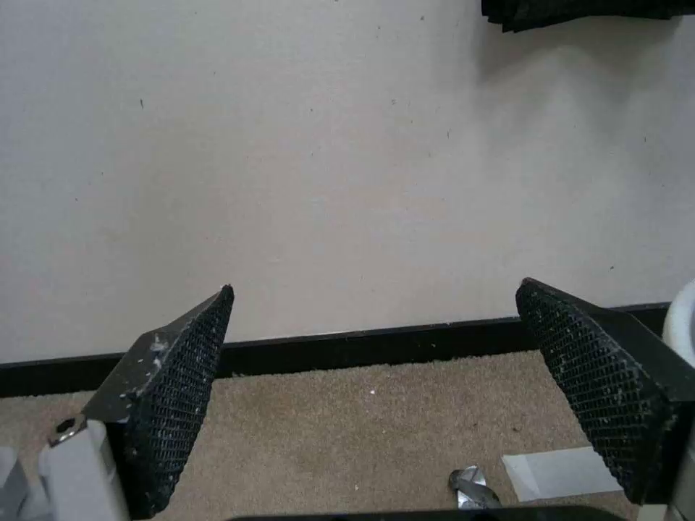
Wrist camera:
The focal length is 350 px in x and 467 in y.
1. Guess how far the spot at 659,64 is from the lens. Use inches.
Roughly 18.1 inches.
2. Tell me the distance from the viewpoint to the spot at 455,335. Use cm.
Roughly 59.4 centimeters.
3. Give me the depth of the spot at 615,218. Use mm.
That's 536 millimeters.
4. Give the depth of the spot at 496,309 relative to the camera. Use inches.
23.2 inches or so.
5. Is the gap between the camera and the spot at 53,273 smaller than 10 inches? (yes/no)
no
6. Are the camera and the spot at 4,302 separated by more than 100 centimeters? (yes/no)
no
